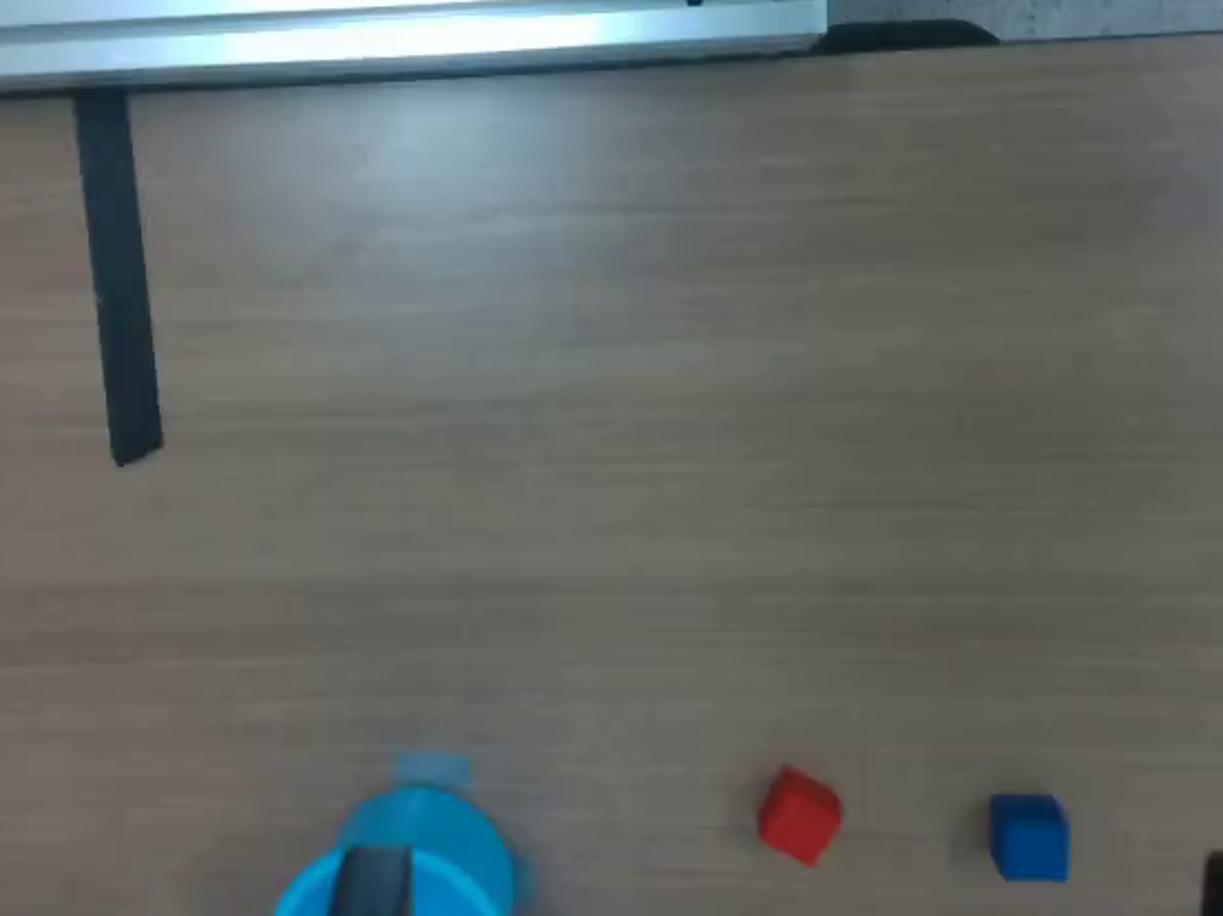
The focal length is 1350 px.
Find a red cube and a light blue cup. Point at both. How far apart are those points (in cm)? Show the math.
Red cube: pixel (799, 819), depth ~ 56.1 cm
Light blue cup: pixel (465, 870), depth ~ 53.4 cm
Offset across the image ~ 13.7 cm
Depth offset = 56.1 - 53.4 = 2.7 cm
Distance = sqrt(offset across the image**2 + depth offset**2) = sqrt(13.7**2 + 2.7**2) = 14.0 cm
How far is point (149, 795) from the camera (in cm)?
61.8
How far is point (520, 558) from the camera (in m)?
0.58
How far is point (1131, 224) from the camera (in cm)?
53.3
